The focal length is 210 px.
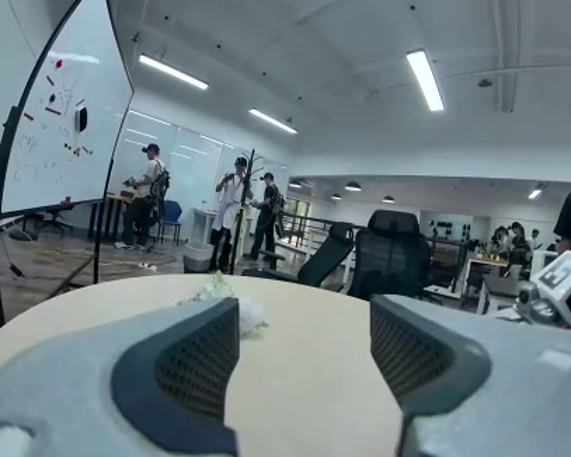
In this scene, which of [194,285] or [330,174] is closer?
[194,285]

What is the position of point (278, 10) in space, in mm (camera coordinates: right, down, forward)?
(-186, -2961, 2018)

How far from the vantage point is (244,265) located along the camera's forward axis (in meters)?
3.63

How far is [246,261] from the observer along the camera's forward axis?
3.90 meters

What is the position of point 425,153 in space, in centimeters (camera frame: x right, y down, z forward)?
(272.8, -141.0, 342.4)

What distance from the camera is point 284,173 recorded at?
5.87 metres

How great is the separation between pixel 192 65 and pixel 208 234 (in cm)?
341.7

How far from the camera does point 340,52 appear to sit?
8.608ft

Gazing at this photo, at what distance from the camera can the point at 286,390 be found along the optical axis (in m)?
0.31

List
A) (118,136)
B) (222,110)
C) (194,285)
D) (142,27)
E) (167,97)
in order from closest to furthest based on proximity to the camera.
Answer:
(194,285)
(118,136)
(142,27)
(167,97)
(222,110)

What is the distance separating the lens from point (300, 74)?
349.3 cm

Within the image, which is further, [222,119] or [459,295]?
[222,119]

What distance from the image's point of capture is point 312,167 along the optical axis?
542.9cm

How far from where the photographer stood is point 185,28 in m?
2.51

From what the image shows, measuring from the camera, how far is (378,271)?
1368 mm

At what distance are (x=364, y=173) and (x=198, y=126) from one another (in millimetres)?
3836

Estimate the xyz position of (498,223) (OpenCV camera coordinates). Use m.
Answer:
(4.258, 0.065, 3.086)

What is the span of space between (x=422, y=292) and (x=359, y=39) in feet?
13.02

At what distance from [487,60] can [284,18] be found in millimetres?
3094

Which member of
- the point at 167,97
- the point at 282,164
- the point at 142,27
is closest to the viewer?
the point at 142,27

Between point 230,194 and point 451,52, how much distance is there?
3827 millimetres

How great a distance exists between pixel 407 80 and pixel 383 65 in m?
0.57

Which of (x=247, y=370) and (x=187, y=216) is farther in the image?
(x=187, y=216)
